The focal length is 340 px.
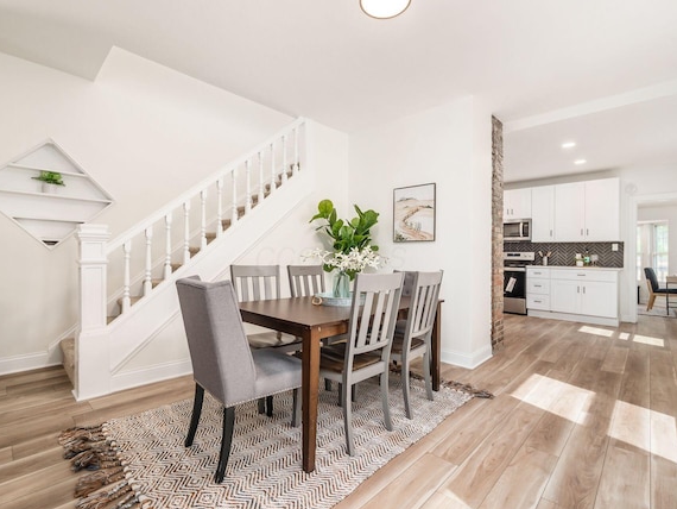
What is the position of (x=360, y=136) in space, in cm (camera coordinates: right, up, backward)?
(29, 161, -467)

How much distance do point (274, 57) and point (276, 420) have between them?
2.88m

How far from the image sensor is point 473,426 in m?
2.23

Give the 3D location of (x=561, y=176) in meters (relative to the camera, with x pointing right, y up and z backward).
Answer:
(4.28, 1.50, -6.69)

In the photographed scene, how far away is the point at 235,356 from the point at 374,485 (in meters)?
0.91

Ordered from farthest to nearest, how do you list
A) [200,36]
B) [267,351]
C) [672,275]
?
[672,275], [200,36], [267,351]

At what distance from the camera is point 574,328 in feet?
17.7

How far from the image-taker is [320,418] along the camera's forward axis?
2.31 m

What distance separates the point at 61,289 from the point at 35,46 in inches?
83.4

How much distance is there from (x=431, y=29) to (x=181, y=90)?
2.72m

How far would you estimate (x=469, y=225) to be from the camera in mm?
3522

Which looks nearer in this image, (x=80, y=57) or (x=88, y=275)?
(x=88, y=275)

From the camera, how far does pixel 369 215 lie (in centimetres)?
425

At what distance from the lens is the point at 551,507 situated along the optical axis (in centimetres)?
151

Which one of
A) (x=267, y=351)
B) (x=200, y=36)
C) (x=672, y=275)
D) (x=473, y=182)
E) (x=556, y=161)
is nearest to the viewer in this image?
(x=267, y=351)

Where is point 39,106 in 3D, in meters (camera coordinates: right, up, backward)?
(-2.77, 1.37, -3.10)

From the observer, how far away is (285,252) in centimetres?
400

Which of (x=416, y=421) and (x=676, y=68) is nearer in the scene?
(x=416, y=421)

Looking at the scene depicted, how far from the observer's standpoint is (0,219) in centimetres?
295

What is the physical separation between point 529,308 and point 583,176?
2.63 meters

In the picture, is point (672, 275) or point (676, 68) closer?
point (676, 68)

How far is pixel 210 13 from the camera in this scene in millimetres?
2376

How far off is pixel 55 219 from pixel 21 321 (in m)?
0.98
